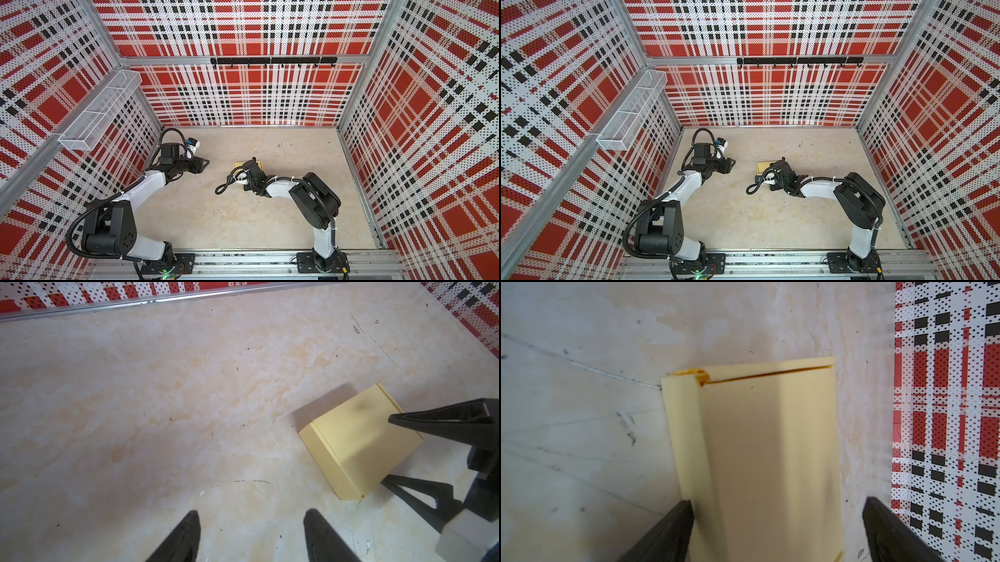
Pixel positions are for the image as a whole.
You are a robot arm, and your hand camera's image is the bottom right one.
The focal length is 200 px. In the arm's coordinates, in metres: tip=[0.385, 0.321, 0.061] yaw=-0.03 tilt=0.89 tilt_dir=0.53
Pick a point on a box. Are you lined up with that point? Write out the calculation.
Box: pixel (765, 456)
Where the gripper would land if lowered straight down: (718, 481)
Offset right in the image: about 0.002 m
Offset up in the image: about 0.024 m
Image right, in the arm's axes = (cos(yaw), sin(yaw)) = (cos(-0.03), sin(-0.03)) = (1.000, -0.030)
Image up, in the arm's axes = (-sin(yaw), cos(yaw)) = (0.030, 1.000)
Move = offset right * image right + offset up * image up = 0.002 * (1.000, -0.030) + 0.024 * (0.030, 1.000) = (0.003, 0.024) m
New position = tip + move = (0.385, 0.321) + (0.003, 0.024) = (0.388, 0.345) m
Distance to move = sqrt(0.003^2 + 0.024^2) = 0.024 m
Lined up (within 0.02 m)? 0.024 >= 0.02, so no
